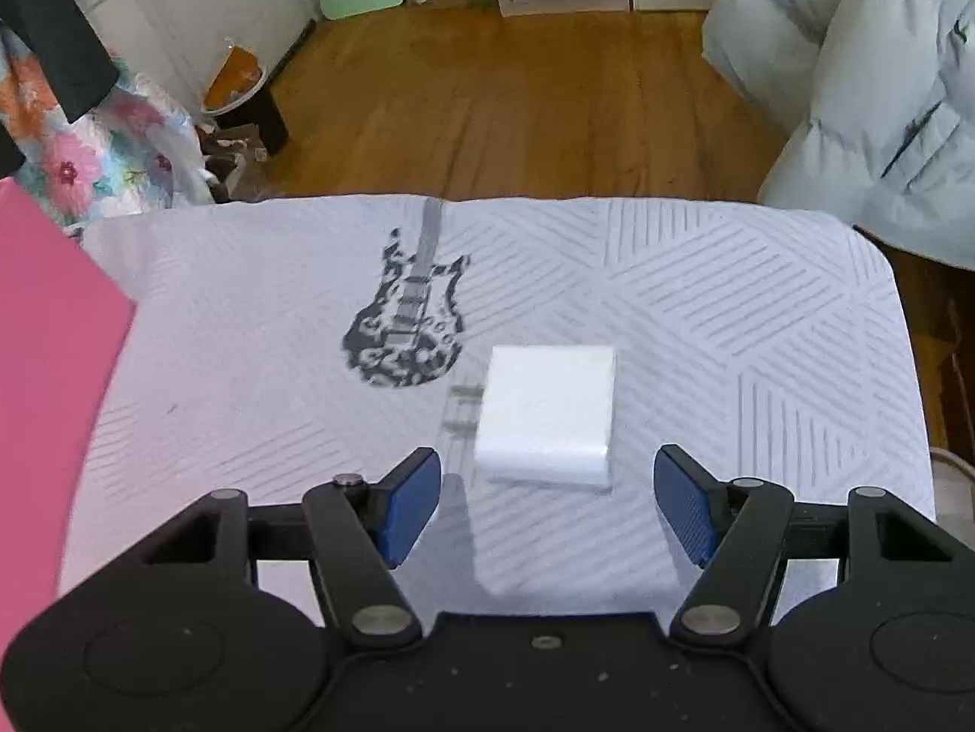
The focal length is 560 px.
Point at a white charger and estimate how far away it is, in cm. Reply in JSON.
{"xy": [548, 413], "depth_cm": 16.3}
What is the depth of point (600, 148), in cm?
130.7
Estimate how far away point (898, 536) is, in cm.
7.5
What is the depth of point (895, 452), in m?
0.162
